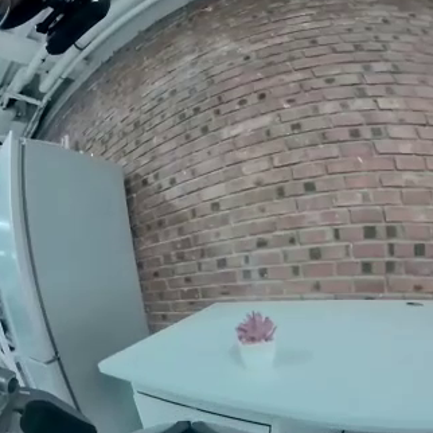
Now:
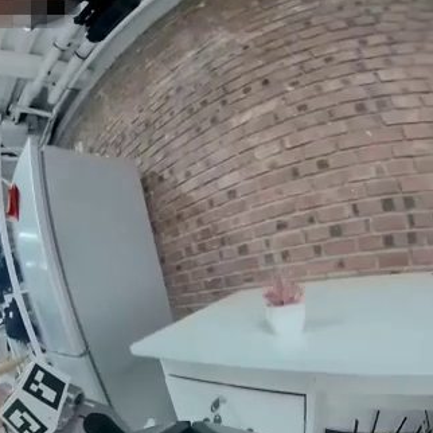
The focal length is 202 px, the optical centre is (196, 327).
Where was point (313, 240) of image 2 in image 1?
[292, 260]
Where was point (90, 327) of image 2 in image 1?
[60, 333]
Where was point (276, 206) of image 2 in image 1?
[258, 223]
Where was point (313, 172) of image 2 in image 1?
[299, 193]
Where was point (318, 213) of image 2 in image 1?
[299, 234]
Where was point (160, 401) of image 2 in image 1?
[129, 415]
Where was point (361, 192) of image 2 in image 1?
[344, 218]
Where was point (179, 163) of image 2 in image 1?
[165, 168]
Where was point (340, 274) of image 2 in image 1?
[316, 296]
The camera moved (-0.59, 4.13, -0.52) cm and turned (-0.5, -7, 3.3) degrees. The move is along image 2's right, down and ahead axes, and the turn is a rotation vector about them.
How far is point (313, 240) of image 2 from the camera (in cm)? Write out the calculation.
Same point in image 1: (292, 260)
Lens distortion: too large to triangulate
Depth ~ 62.9 cm
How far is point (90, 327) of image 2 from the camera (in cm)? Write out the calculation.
Same point in image 1: (60, 333)
Lens distortion: too large to triangulate
Depth ~ 71.8 cm
